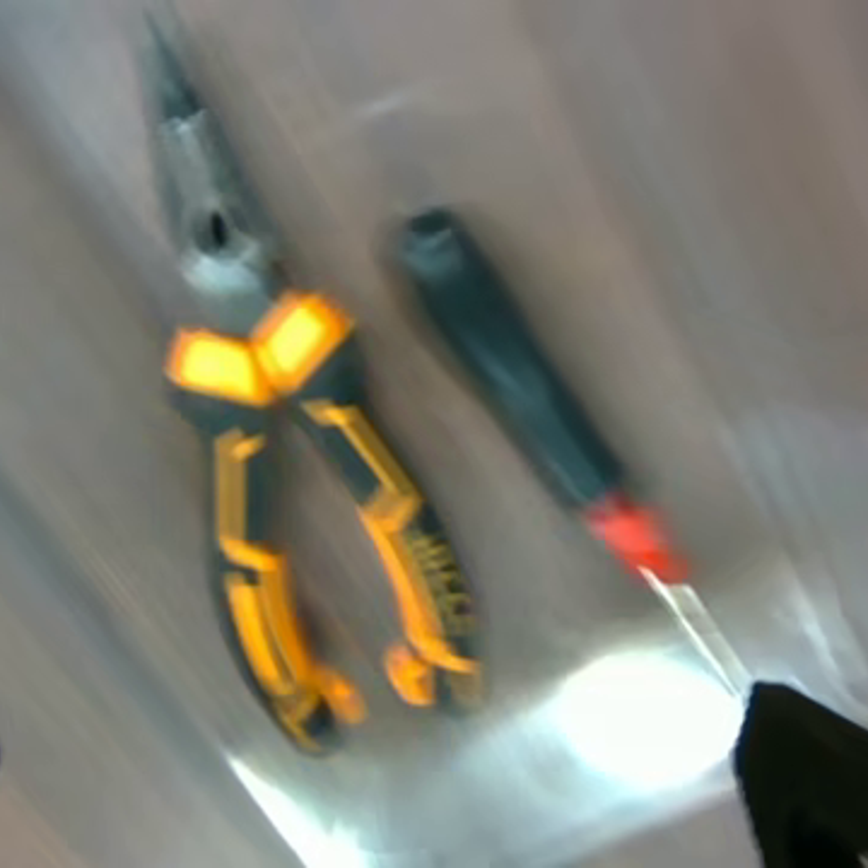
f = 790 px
Is the screwdriver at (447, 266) positioned to the left or right of the gripper in this frame? -> Right.
To center the orange-and-black pliers on the gripper's axis, what sideways and vertical motion is required? -> Left 22 millimetres and up 17 millimetres.
how far ahead along the gripper direction is the screwdriver -> 95 millimetres.
